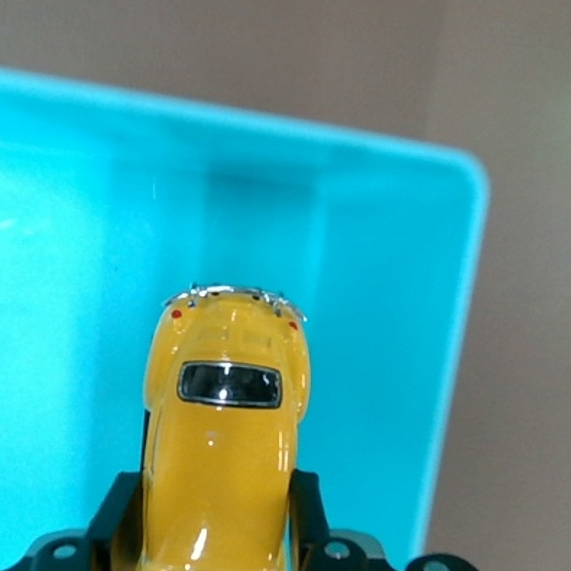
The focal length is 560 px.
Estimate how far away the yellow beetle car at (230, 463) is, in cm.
14.6
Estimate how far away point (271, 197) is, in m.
0.26
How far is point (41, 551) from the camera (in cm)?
11.6
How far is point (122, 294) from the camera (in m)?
0.24
